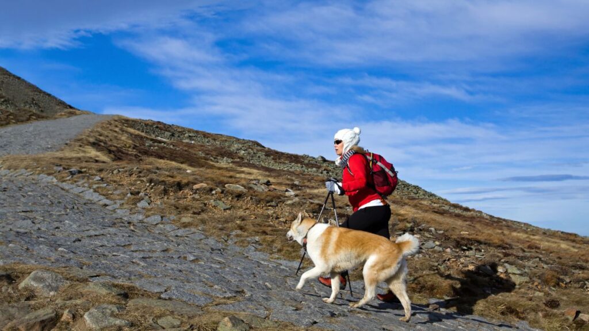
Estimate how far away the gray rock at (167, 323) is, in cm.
512.1
